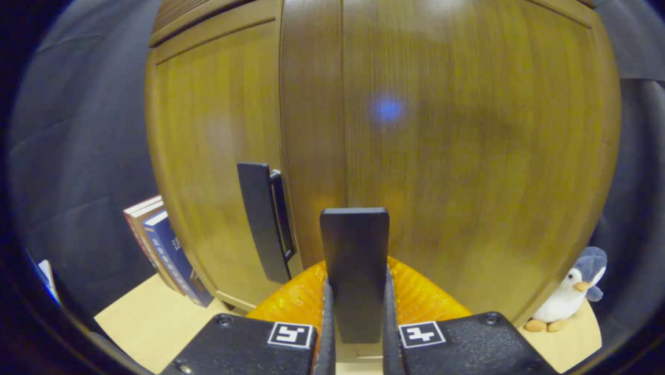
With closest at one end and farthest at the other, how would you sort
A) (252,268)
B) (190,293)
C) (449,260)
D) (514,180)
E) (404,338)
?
1. (404,338)
2. (514,180)
3. (449,260)
4. (252,268)
5. (190,293)

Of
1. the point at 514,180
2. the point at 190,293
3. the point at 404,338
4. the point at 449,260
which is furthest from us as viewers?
the point at 190,293

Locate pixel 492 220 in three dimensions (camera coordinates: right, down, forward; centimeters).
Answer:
(13.9, 3.6, 17.1)

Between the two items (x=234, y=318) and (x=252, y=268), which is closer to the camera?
(x=234, y=318)

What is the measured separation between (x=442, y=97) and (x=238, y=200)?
0.23 meters

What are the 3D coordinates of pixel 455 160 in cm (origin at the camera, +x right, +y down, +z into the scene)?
(9.5, -2.3, 16.3)

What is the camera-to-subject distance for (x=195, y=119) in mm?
227

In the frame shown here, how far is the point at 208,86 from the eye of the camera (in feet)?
0.68

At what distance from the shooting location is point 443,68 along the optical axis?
13.9 cm

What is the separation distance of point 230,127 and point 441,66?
20.3cm

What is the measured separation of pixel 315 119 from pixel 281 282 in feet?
0.62

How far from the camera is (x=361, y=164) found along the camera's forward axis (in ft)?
0.61

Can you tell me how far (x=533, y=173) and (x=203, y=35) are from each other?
0.37 meters

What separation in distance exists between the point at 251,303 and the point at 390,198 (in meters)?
0.35

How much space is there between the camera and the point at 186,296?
48.9 centimetres

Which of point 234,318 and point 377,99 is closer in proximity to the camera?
point 234,318

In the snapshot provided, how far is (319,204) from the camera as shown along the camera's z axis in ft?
0.69

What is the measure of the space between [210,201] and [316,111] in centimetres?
19.0

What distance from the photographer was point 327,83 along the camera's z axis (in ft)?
0.55

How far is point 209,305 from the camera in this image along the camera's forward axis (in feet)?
1.54

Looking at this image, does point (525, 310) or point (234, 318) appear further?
point (525, 310)

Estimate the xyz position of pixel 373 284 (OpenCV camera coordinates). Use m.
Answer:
(0.022, 0.064, 0.125)

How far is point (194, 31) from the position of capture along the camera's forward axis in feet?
0.60
